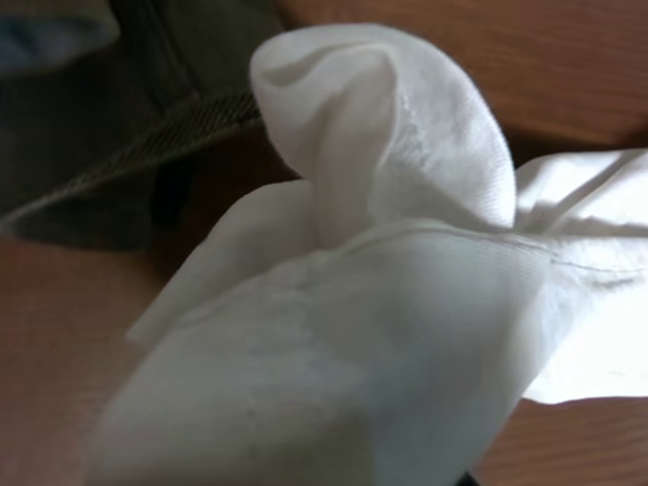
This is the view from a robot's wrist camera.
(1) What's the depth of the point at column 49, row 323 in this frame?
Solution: 20.0 cm.
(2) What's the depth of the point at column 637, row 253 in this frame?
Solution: 24.3 cm.
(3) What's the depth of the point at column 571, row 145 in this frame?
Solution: 26.4 cm.
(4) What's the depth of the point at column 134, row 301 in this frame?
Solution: 20.7 cm.
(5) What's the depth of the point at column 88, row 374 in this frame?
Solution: 20.2 cm.
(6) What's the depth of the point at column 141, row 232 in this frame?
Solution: 16.2 cm.
